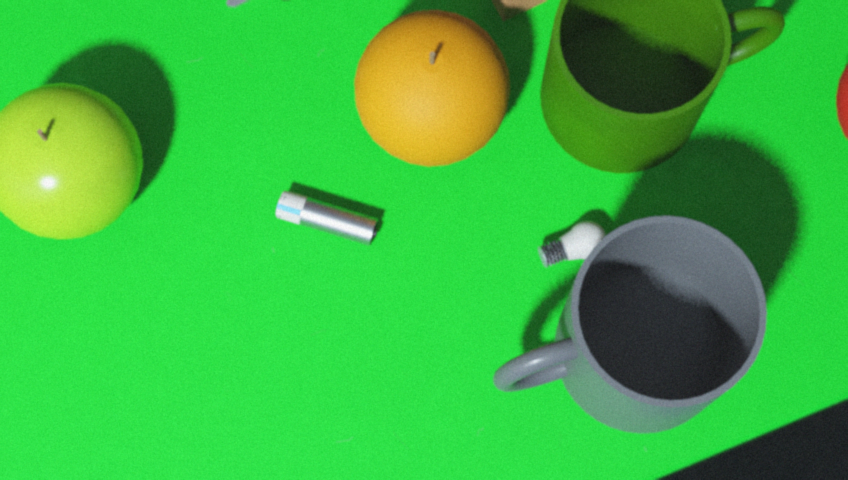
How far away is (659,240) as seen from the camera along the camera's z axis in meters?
0.683

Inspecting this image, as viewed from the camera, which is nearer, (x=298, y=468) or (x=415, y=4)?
(x=298, y=468)

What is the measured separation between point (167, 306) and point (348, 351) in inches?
3.70

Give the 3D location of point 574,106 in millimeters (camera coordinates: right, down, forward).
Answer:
(71, -63, 695)

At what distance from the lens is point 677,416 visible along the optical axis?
66.6cm

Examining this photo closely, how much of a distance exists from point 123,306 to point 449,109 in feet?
0.634

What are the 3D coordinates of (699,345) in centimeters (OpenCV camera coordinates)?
(13.6, 5.2, 72.7)

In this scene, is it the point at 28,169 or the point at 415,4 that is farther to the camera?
the point at 415,4

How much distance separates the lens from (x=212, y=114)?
0.763 metres

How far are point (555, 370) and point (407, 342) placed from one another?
0.078 metres

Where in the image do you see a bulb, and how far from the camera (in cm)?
(572, 244), 72.8 cm

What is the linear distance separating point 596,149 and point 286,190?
15.9cm

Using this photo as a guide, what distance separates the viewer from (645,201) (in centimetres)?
75.0

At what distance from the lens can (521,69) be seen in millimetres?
769

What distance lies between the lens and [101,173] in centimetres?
69.3

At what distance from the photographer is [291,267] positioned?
2.435ft

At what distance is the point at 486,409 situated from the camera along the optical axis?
28.49 inches
